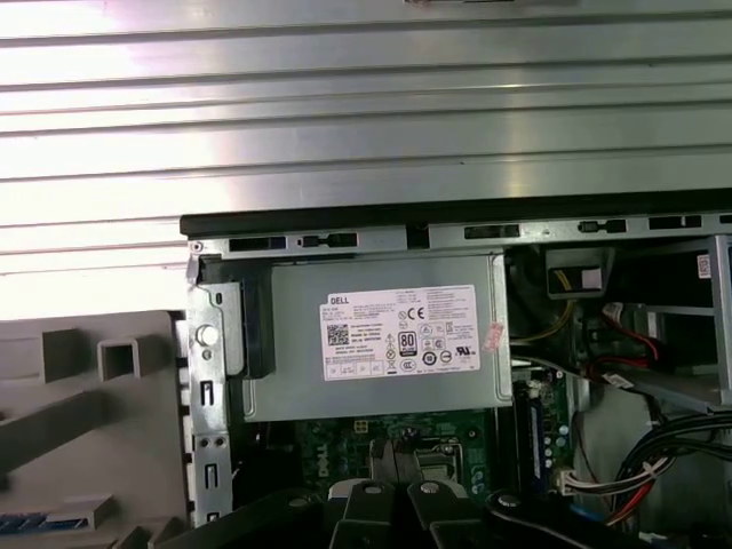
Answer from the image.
- For my depth test, please say which of point (94, 496) and point (456, 325) is the farther object. Answer in JSON.
- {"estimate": "point (94, 496)"}
- distance camera point (23, 410)
In cm, please. Answer in JSON.
- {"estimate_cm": 36.5}
- From point (563, 88), how far is point (23, 410) (cm)? Answer in JSON.
- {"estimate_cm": 52.8}
- Checking: how far is point (166, 339) from my camera right now (cm)? Answer in JSON.
- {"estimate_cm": 37.2}
- Please tell me the depth of point (447, 146) as seen from the camera. In cm, please. Answer in JSON.
- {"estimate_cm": 38.8}
- What is the depth value of point (365, 280) (cm)? Answer in JSON.
- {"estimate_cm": 22.4}
